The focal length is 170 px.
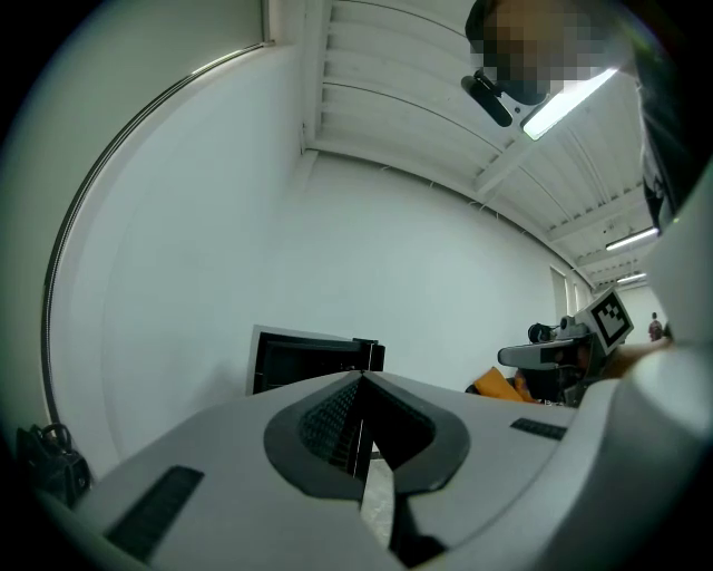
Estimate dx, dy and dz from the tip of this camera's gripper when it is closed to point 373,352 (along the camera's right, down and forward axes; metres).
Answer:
(0.044, 0.188, 0.459)

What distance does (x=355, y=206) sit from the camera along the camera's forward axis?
1.49 metres

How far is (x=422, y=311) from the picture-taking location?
1391mm

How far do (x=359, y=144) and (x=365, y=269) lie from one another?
4.712 feet

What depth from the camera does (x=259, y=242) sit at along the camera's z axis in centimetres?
104.1

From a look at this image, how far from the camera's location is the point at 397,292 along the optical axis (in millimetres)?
1382

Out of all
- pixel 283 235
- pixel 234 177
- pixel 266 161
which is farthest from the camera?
pixel 283 235

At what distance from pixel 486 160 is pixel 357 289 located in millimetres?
2079

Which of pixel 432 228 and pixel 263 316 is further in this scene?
pixel 432 228

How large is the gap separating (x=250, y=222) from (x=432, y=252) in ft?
5.03

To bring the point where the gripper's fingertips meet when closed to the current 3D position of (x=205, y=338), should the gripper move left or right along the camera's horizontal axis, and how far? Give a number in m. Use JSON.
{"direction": "left", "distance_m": 0.703}

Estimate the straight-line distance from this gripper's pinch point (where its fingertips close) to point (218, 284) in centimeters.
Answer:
89.2

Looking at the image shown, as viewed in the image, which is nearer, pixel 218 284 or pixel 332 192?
pixel 218 284

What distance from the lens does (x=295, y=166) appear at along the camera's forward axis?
1.43 m

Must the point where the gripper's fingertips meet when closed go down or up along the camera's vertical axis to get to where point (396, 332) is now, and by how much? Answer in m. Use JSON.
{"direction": "down", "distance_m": 0.334}

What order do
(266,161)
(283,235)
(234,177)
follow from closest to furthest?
(234,177) → (266,161) → (283,235)

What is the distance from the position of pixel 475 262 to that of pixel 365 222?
4.169 feet

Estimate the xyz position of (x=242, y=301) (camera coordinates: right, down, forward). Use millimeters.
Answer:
(-718, 104, 909)

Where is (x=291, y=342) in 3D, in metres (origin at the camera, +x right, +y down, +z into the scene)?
(-0.195, 0.167, 0.450)

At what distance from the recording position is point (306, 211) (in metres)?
1.38

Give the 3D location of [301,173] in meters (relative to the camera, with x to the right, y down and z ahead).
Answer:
(-0.571, -1.102, 1.435)

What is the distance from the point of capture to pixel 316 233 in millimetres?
1351

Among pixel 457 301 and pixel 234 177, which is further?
pixel 457 301

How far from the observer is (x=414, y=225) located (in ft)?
5.17

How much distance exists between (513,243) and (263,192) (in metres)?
3.01

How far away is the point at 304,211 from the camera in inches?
54.16

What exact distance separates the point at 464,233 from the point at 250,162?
6.745 ft
